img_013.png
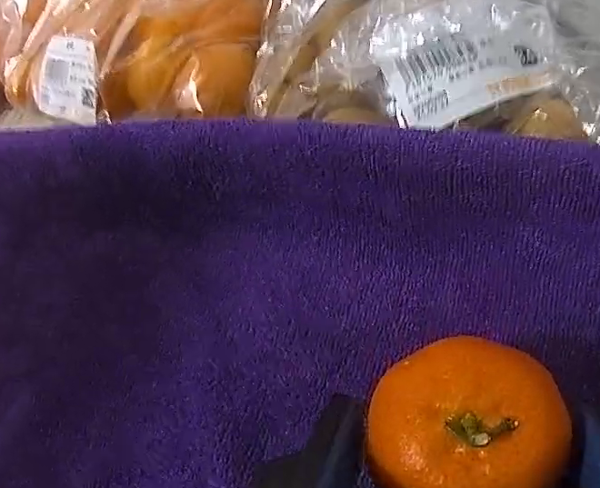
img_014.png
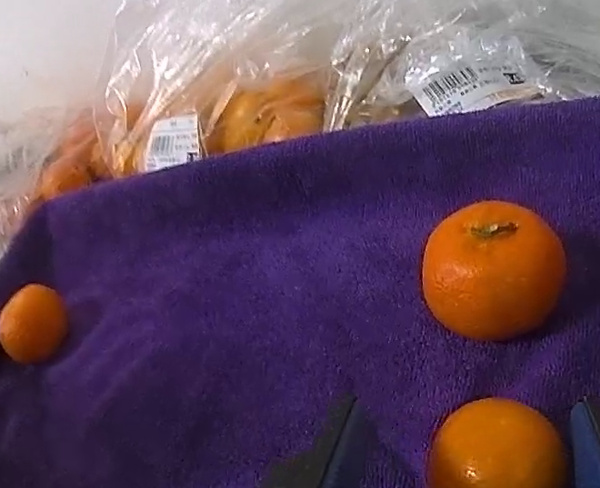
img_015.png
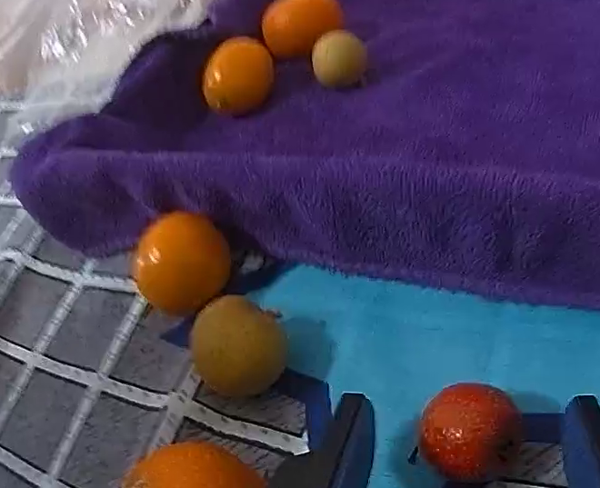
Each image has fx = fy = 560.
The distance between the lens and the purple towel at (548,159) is 17 centimeters.
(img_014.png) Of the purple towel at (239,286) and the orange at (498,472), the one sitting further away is the purple towel.
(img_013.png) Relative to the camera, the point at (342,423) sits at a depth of 10 centimeters.
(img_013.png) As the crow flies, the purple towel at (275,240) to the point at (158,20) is 12 centimeters.
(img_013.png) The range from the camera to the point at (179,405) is 15 centimeters.
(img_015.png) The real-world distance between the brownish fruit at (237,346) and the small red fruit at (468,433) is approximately 6 centimeters.
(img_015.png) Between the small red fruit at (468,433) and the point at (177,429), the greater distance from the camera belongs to the point at (177,429).
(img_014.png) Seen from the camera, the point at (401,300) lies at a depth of 19 centimeters.
